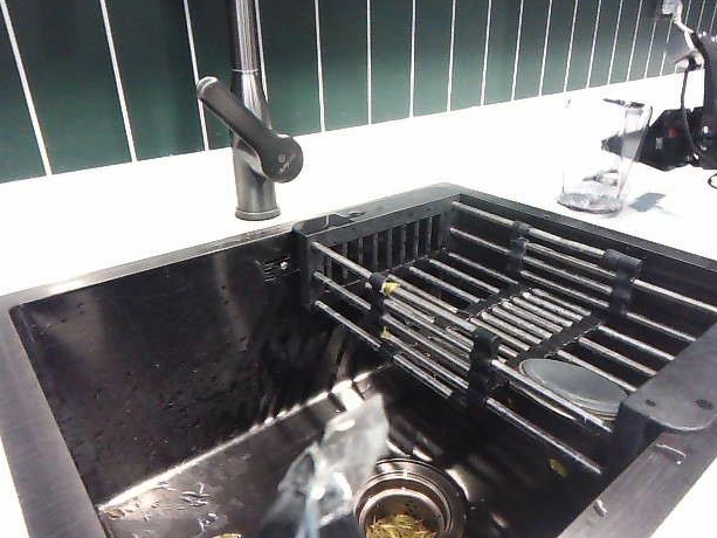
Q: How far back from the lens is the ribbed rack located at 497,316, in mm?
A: 504
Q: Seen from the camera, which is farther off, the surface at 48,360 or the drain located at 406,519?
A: drain located at 406,519
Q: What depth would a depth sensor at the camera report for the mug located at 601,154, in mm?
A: 519
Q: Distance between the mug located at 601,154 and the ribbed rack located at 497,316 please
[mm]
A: 190
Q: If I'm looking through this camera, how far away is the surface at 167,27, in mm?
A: 518
